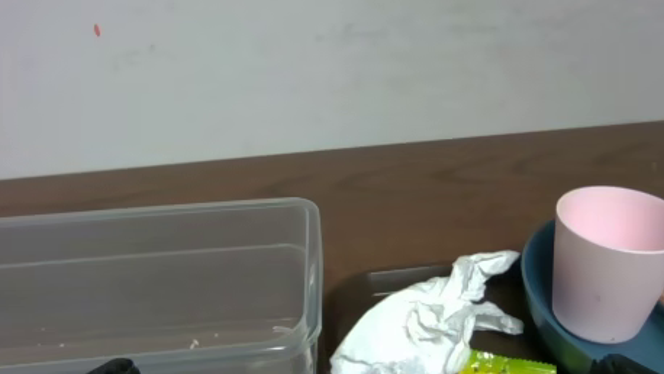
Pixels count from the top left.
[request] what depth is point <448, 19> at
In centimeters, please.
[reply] Estimated at 56.1 centimeters.
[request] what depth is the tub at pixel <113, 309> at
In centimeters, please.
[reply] Estimated at 33.7 centimeters.
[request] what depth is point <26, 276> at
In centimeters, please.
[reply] Estimated at 32.3 centimeters.
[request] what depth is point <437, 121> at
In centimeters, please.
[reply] Estimated at 61.8 centimeters.
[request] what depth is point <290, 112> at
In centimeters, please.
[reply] Estimated at 59.9 centimeters.
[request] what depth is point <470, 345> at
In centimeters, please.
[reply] Estimated at 30.8 centimeters.
